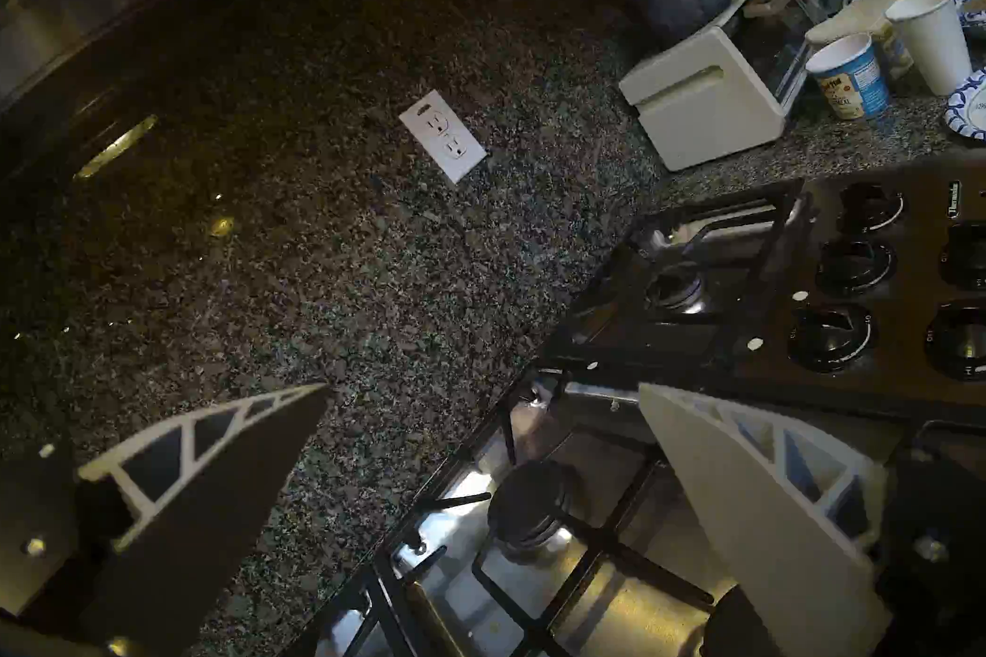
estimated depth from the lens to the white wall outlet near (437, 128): 60cm.
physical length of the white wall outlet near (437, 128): 11cm.
